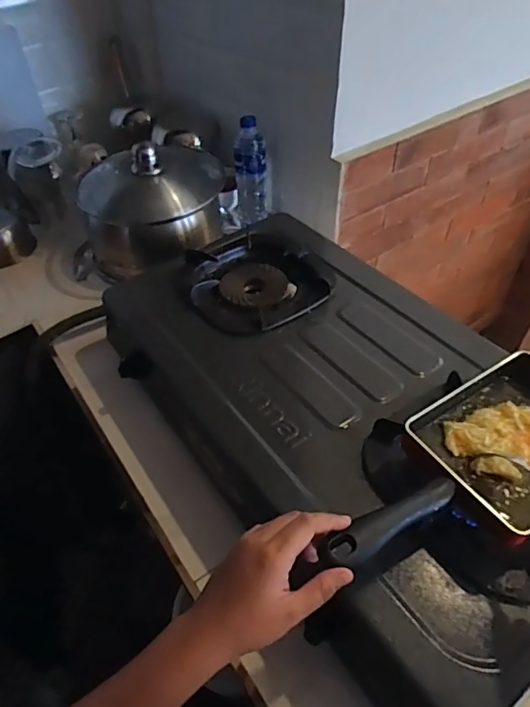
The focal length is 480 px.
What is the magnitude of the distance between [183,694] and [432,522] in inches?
10.70

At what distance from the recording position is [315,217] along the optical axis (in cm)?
102.5

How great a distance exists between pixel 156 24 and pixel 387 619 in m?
1.314

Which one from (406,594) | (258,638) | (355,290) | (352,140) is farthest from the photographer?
(352,140)

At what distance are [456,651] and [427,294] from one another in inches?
43.81

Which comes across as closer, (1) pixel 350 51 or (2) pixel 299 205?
(1) pixel 350 51

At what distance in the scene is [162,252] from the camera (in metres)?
0.967

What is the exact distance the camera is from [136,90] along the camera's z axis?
1261 mm

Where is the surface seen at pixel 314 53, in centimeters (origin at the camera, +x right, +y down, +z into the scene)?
(8.0, -50.5, 84.4)

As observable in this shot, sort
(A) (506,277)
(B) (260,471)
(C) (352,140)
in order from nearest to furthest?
(B) (260,471) < (C) (352,140) < (A) (506,277)

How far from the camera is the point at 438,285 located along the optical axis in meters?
1.413

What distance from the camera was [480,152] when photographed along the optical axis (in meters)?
1.155

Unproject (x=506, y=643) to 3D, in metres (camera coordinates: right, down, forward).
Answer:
(0.201, 0.245, 0.420)

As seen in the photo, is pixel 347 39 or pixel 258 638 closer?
pixel 258 638

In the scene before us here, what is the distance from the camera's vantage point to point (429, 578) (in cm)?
44.9

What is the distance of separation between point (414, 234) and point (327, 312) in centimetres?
59.8

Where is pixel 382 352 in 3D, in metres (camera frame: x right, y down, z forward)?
(0.154, 0.000, 0.662)

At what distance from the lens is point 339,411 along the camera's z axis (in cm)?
58.9

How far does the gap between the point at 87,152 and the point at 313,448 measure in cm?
100.4

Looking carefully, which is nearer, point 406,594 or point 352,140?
point 406,594

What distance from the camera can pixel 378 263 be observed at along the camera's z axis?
117.0cm

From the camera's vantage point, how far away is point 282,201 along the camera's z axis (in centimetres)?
107.6

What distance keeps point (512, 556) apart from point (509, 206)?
1.188 meters
